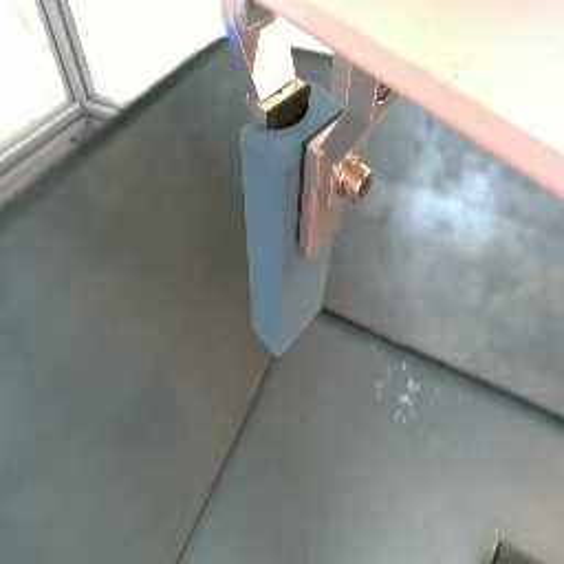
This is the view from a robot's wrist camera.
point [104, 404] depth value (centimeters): 24.0
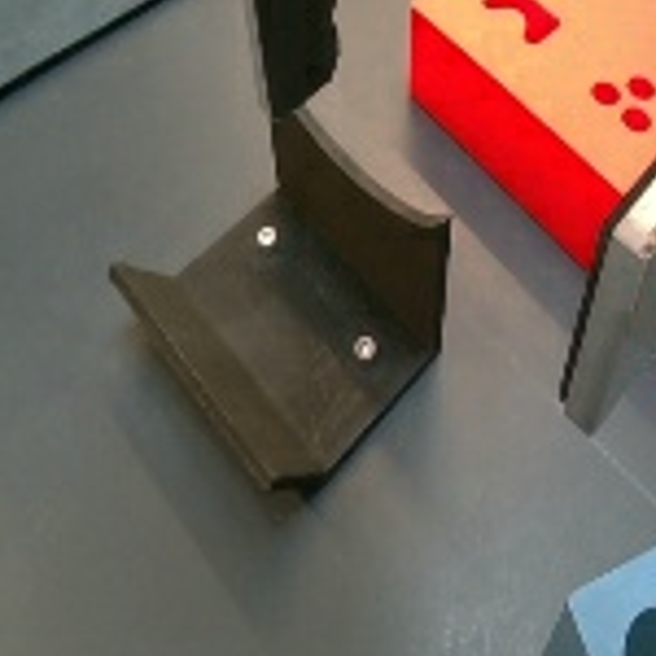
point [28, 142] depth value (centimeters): 42.8
